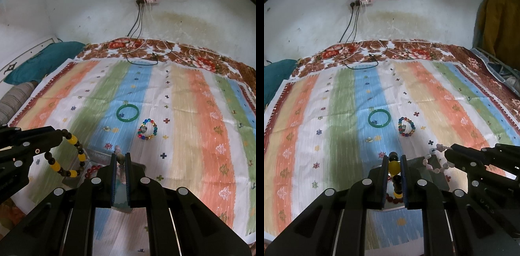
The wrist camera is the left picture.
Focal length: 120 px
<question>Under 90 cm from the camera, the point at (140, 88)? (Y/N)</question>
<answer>Y</answer>
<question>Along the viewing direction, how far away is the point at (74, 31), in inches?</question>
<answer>about 31.3 in</answer>
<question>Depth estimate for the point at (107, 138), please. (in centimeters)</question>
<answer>about 32.9 cm</answer>
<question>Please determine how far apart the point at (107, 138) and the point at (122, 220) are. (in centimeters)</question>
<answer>about 21.5 cm</answer>
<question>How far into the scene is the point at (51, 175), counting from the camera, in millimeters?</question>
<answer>about 251 mm</answer>
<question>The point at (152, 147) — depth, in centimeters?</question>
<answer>about 30.2 cm</answer>
